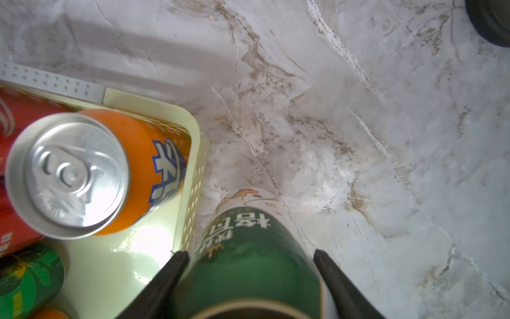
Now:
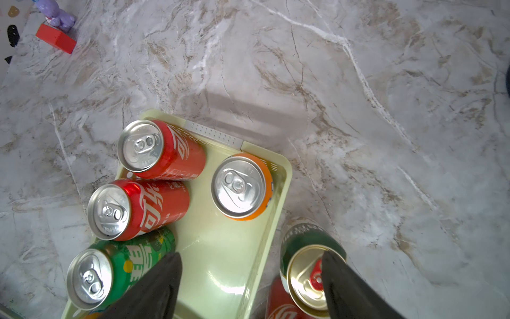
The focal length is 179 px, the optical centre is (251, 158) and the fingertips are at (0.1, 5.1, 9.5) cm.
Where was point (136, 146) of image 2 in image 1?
out of view
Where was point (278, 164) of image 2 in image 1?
[179, 123]
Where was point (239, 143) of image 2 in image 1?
[99, 92]
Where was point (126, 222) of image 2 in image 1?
out of view
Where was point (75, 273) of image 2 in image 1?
out of view
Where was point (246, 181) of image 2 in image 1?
[87, 162]
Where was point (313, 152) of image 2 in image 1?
[248, 104]
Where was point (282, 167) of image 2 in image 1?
[185, 127]
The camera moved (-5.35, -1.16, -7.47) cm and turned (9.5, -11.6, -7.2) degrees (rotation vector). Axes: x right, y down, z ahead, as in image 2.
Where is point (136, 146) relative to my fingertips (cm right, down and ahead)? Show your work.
Same point in image 1: out of view, so can't triangulate
Estimated depth ≈ 19.6 cm
Right of the camera = (x - centre x) · depth / focal length = (136 - 251) · 19.6 / 179 = -12.6 cm
Down from the camera = (y - centre y) · depth / focal length = (146 - 158) · 19.6 / 179 = -1.3 cm
From the fingertips = (right, down, depth) - fingertips = (-12.6, -1.3, 19.6) - (0.1, 5.1, 9.5) = (-12.7, -6.4, 10.1) cm
Between the fingers? no
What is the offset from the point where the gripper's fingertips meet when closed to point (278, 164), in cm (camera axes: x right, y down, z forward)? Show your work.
Same point in image 1: (179, 123)
Lens distortion: small
Without the rotation = (179, 123) rotated by (-9.5, 11.6, 7.2) degrees = (222, 148)
Shift in x = 222 - 278 = -56 px
Pixels from centre = 222 - 251 = -29 px
Depth = (focal length · move right - pixels from centre · move ahead) / shift = (179 · (-5.35) - (-29) · (-7.47)) / (-56) = (-957.65 - 216.63) / (-56) = -1174.28 / (-56) = 21.0 cm
Right of the camera = (x - centre x) · depth / focal length = (278 - 251) · 21.0 / 179 = 3.2 cm
Down from the camera = (y - centre y) · depth / focal length = (164 - 158) · 21.0 / 179 = 0.7 cm
From the fingertips = (right, down, depth) - fingertips = (3.2, 0.7, 21.0) - (0.1, 5.1, 9.5) = (3.1, -4.4, 11.5) cm
Between the fingers? no
